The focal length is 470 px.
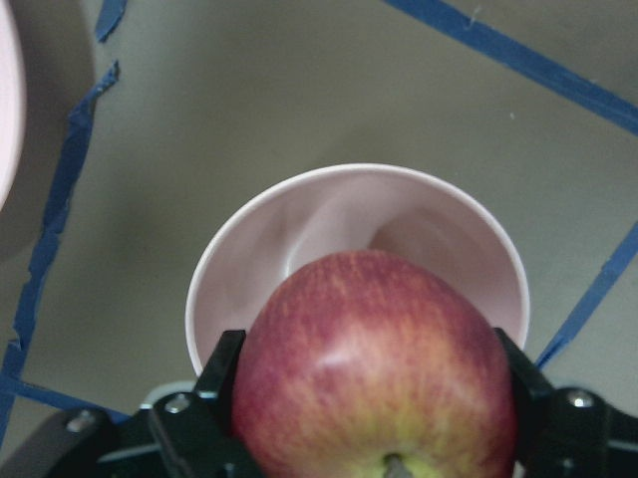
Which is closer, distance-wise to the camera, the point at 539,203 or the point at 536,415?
the point at 536,415

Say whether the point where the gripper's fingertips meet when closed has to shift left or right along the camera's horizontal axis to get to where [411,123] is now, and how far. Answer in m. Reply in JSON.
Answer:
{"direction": "right", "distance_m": 0.023}

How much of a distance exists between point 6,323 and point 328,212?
16.2 cm

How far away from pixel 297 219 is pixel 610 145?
137 millimetres

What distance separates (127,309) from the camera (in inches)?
8.62

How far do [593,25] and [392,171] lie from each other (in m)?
0.096

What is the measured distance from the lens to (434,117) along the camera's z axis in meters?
0.193

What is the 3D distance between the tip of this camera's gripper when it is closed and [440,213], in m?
0.074

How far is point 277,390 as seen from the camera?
10.4 cm

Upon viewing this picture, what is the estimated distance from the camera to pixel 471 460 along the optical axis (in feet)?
0.335

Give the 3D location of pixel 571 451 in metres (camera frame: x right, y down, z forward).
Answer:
(0.042, 0.037, 0.079)

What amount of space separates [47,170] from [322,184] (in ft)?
0.377

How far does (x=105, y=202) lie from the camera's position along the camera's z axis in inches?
7.90

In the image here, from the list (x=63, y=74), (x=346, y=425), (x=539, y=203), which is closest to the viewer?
(x=346, y=425)

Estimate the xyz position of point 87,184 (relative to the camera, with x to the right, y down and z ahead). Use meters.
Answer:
(-0.102, -0.022, 0.198)

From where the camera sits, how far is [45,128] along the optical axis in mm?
188

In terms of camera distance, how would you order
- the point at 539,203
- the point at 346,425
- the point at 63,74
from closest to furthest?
1. the point at 346,425
2. the point at 63,74
3. the point at 539,203

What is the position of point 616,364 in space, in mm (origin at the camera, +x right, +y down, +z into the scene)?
(148, 66, 238)

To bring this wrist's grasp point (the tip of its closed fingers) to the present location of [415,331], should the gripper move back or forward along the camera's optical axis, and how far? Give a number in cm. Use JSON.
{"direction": "back", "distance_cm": 5.2}

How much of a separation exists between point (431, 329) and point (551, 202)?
13.0cm

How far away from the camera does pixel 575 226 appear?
211mm

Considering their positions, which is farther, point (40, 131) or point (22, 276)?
point (22, 276)

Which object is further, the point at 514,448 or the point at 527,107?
the point at 527,107

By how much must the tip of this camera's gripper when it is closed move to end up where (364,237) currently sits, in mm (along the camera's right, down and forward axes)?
(5, -39, 46)

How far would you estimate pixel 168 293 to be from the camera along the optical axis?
21.7cm

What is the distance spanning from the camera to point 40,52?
0.179 m

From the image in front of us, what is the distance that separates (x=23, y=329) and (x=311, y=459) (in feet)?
0.607
